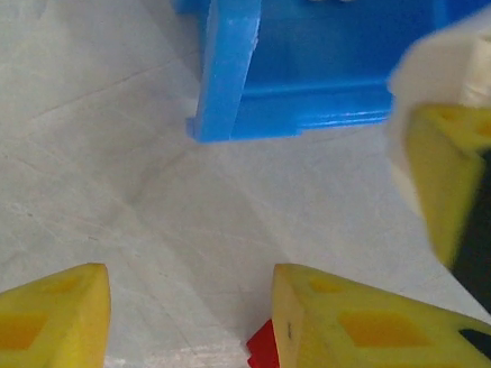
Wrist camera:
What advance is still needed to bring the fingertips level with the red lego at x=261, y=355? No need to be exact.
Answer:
The forward distance from the fingertips along the tool axis to the red lego at x=261, y=355 is 0.07 m.
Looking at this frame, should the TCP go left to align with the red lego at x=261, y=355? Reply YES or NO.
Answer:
NO
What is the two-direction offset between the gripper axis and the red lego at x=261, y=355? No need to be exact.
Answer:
The in-plane displacement from the gripper axis to the red lego at x=261, y=355 amounts to 0.04 m right and 0.12 m down.
